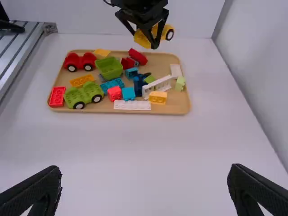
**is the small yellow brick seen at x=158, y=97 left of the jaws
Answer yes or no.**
No

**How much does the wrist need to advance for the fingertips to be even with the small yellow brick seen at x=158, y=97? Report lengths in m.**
Around 0.367 m to go.

